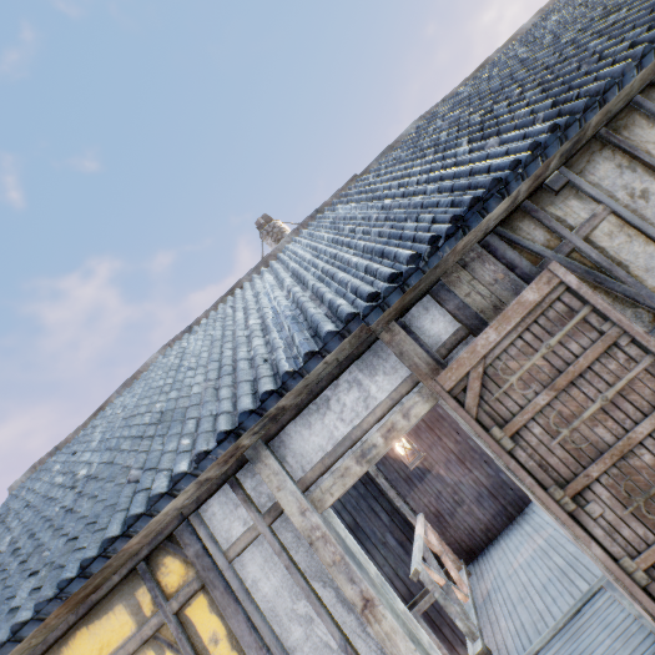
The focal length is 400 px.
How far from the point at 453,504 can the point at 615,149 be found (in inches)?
256

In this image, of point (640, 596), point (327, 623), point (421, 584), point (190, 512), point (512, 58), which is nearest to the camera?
point (640, 596)

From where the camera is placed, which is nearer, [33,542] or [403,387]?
[403,387]

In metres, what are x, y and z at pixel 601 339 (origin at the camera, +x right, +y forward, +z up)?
(1.74, 2.41, -0.08)

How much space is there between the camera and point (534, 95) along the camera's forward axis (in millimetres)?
3503

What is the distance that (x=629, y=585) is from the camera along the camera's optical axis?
229cm

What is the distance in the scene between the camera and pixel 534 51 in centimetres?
488

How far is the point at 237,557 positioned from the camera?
10.00 ft

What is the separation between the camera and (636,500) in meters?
2.29

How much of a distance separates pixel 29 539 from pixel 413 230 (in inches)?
175

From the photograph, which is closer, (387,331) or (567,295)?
(567,295)

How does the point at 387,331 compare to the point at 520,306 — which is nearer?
the point at 520,306

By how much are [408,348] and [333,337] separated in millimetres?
720

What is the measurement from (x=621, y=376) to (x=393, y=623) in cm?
214

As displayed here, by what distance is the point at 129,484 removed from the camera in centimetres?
312

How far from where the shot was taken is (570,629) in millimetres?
3638

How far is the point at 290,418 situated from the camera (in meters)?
3.15

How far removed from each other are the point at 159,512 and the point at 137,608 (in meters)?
1.06

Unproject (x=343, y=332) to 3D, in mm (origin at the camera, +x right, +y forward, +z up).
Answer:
(114, 2634, -29)

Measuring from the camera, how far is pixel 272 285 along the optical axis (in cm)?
509

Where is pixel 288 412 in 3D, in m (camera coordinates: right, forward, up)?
(-0.29, 3.17, -0.66)

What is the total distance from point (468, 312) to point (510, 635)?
379cm

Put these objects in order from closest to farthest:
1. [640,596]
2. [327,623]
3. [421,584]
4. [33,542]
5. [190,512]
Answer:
[640,596]
[327,623]
[190,512]
[33,542]
[421,584]
